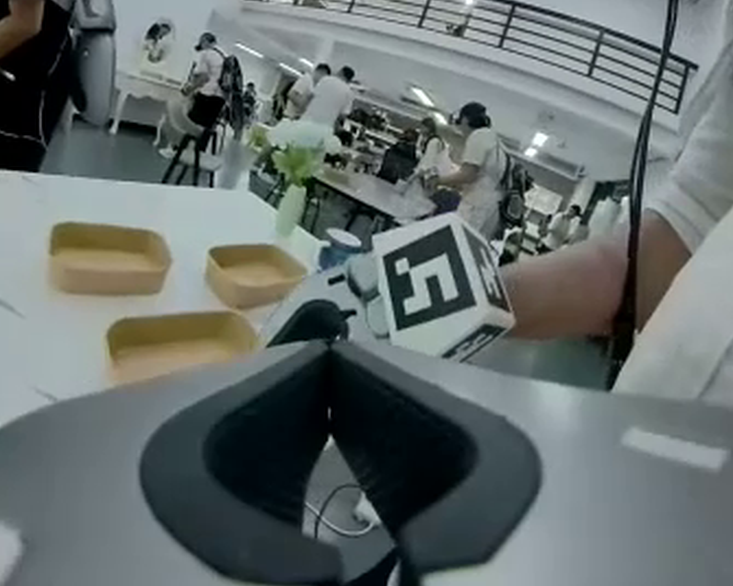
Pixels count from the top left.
### In this photo, does the surface at <451, 372> lie less than 1.8 inches from the point the shot was taken from? (yes/no)
No.

### Is the surface at <351, 361> further away from the camera than the surface at <261, 245>? (yes/no)
No.

### Give an estimate of the distance between the surface at <261, 245> and the surface at <467, 71>. Measure in inches. Round it. Spell it out.
One hundred sixty-nine inches.

### Estimate depth: the surface at <66, 162>. Measure in inches. Round it. Spell it out.
Seventy-nine inches.

